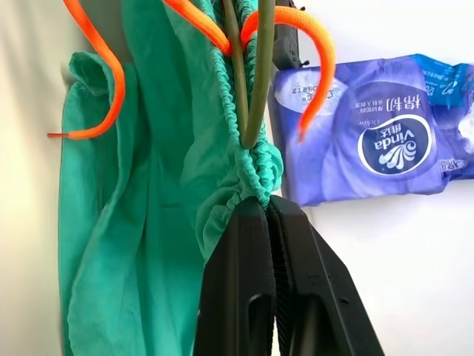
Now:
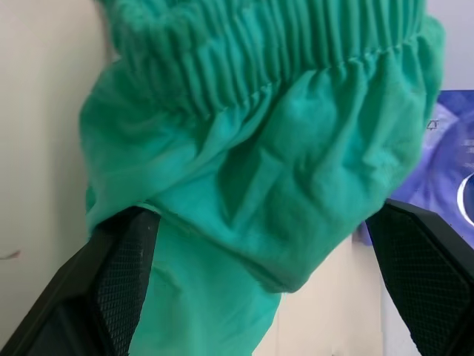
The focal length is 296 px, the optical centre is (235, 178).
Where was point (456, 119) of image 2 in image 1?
[346, 87]
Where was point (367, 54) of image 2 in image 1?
out of view
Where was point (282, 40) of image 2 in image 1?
out of view
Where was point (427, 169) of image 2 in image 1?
[332, 131]
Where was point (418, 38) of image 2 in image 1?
out of view
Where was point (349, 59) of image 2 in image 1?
out of view
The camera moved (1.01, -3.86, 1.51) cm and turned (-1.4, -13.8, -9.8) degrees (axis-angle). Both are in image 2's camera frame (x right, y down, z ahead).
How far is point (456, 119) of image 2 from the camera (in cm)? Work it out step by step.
Match in image 1: (346, 87)
Lens distortion: small
Corrected for the turn = (346, 87) rotated by (1.4, 13.8, 9.8) degrees = (456, 95)
Parallax in y = 95 − 119 = -24 px
Pixels from centre = 95 − 178 = -83 px
Depth = (focal length × move down − pixels from centre × move ahead) / parallax = (296 × (-3.86) − (-83) × 1.51) / (-24) = (-1142.56 − (-125.33)) / (-24) = -1017.23 / (-24) = 42.4 cm
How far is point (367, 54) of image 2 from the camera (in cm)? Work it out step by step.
Match in image 1: out of view, so can't triangulate
Depth ≈ 7.0 cm
